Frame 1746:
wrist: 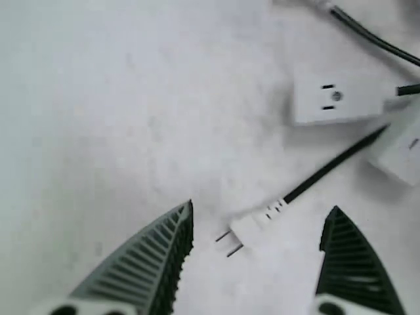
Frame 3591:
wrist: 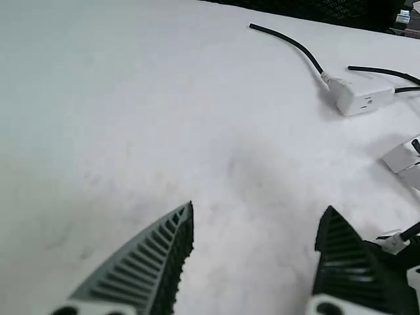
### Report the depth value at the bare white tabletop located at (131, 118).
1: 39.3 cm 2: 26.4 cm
2

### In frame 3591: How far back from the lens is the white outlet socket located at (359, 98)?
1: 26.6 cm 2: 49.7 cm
1

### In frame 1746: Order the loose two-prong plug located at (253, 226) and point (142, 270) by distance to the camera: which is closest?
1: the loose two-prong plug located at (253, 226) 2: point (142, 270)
2

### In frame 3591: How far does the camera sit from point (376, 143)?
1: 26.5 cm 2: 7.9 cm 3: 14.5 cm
1

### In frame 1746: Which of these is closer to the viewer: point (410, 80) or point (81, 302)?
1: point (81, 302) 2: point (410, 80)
1

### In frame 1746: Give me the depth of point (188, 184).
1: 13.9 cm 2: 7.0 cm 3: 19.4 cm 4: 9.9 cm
3

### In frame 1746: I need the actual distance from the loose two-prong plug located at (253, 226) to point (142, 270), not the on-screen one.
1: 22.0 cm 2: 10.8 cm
2

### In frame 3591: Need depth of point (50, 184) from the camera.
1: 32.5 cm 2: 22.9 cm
2

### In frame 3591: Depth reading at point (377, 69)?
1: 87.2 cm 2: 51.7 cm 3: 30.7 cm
3

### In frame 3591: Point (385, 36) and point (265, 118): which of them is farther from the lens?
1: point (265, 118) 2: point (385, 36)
2

